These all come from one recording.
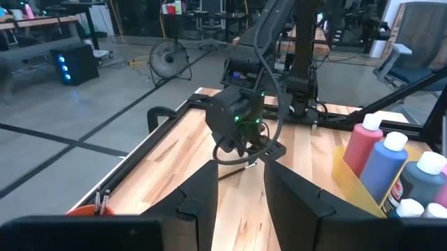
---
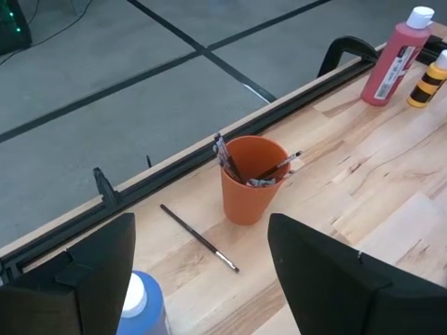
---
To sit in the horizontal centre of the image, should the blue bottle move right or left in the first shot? left
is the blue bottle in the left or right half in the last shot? left
